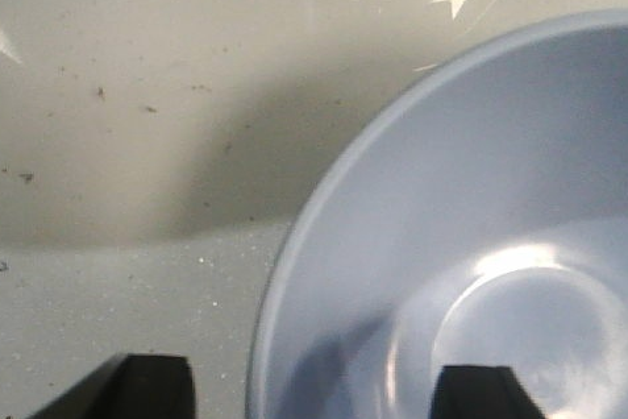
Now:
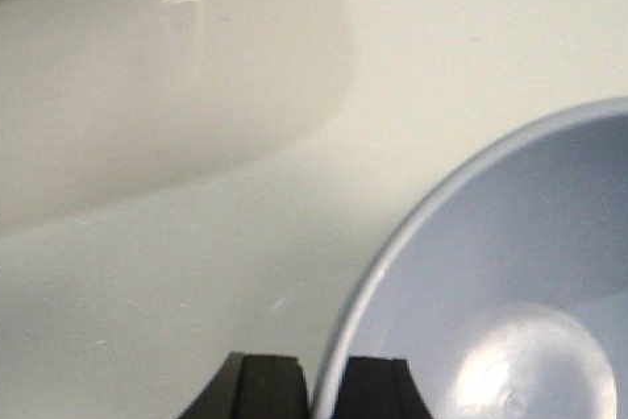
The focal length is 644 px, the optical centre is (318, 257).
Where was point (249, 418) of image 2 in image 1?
on the gripper
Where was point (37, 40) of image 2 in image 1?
out of view
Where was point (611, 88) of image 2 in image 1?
out of view
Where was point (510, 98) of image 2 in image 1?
out of view
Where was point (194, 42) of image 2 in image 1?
out of view
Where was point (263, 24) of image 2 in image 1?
out of view
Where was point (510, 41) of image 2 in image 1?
out of view
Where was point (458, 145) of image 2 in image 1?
out of view
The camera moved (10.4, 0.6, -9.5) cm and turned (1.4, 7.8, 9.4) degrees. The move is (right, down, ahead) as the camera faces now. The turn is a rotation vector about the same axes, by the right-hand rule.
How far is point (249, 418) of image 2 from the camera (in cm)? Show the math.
Same point in image 1: it moves with the camera, so can't triangulate
Depth ≈ 9.6 cm
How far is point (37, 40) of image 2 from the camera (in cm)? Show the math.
Same point in image 1: out of view, so can't triangulate
Depth ≈ 26.9 cm
